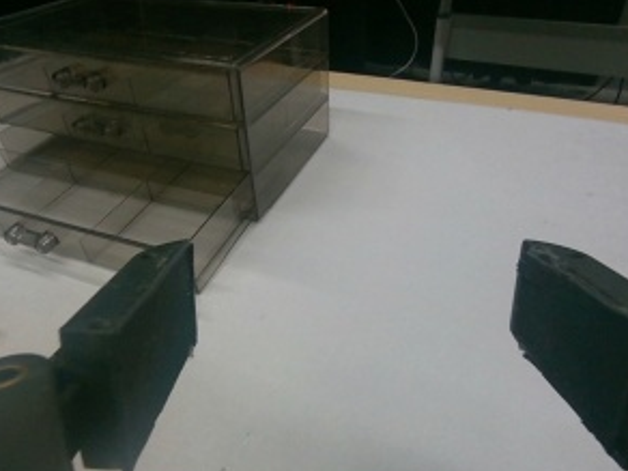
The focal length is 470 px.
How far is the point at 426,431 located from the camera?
199 mm

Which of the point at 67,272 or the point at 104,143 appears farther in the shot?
the point at 104,143

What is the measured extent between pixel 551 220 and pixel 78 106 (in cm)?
32.4

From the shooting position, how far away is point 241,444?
0.197 meters

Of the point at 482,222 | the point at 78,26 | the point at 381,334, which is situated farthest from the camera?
the point at 78,26

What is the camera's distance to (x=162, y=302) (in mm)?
80

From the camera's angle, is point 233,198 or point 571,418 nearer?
point 571,418

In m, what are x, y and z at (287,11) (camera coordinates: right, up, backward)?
(-0.020, 0.166, -0.348)

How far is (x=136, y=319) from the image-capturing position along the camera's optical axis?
0.229 ft

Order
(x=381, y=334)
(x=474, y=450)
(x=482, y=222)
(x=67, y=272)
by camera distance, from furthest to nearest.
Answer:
1. (x=482, y=222)
2. (x=67, y=272)
3. (x=381, y=334)
4. (x=474, y=450)

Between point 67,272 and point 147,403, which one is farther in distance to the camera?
point 67,272

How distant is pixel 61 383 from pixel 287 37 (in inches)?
10.59

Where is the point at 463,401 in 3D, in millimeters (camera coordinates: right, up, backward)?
(67, -75, -209)

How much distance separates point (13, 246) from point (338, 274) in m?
0.214

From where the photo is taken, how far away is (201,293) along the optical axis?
0.872 feet

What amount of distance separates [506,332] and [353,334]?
78 millimetres

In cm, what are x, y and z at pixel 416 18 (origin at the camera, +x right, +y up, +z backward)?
(35.0, 74.5, -160.6)

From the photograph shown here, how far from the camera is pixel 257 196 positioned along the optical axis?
30.3 cm

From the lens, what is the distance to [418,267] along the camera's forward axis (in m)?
0.276

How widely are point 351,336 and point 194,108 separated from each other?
16.0cm

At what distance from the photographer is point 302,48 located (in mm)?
318

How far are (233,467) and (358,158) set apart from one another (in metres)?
0.252

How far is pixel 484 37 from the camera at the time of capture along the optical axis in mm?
1371
